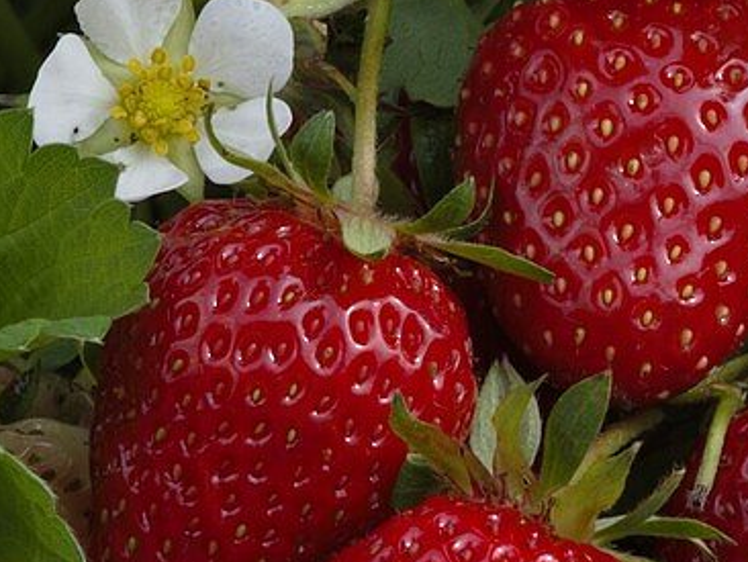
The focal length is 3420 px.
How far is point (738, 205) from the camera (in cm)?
29.2
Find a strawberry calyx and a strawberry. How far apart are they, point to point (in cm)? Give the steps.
Strawberry calyx: at (552, 471), depth ≈ 28.6 cm
Strawberry: at (655, 146), depth ≈ 29.0 cm
Gap in the image plane ≈ 2.9 cm
Depth gap = 29.0 - 28.6 = 0.4 cm
Straight-line distance = √(gap in the image plane² + depth gap²) = √(2.9² + 0.4²) = 2.9 cm
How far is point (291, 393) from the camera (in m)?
0.284
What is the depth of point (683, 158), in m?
0.290
